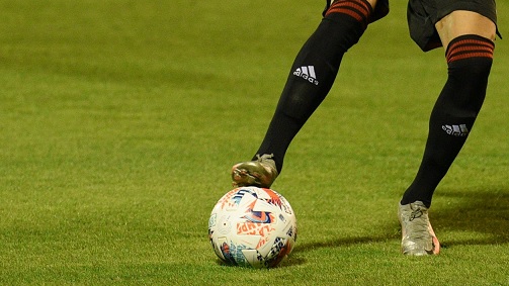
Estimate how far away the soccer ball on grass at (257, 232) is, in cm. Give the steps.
Edge pixels: (208, 226), (296, 226)
Real span ~ 25.5 cm
Span in pixels = 296 - 208 = 88 px
Focal length ~ 3350 px
Distance = focal length * real span / span in pixels = 3350 * 25.5 / 88 = 970.7 cm
